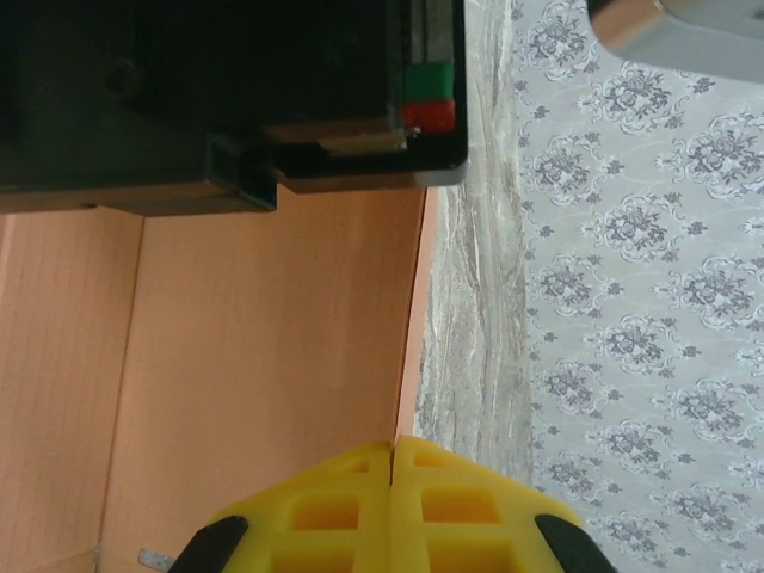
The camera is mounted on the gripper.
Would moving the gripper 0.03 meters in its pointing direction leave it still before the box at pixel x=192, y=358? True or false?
True
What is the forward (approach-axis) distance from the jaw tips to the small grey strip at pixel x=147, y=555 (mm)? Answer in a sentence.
Only counting the approach direction, the small grey strip at pixel x=147, y=555 is forward of the fingertip plane by 22 millimeters.
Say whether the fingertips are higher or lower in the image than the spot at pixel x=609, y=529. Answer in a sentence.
In the image, the fingertips appear higher than the spot at pixel x=609, y=529.
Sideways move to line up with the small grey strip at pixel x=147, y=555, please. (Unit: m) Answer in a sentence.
The lateral move that lines the hand up with the small grey strip at pixel x=147, y=555 is 0.072 meters left.
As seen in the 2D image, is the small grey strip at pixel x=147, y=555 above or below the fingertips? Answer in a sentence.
In the 2D image, the small grey strip at pixel x=147, y=555 is below the fingertips.
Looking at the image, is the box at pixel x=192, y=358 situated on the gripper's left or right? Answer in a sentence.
To grasp the box at pixel x=192, y=358, the jaws have to slide left.
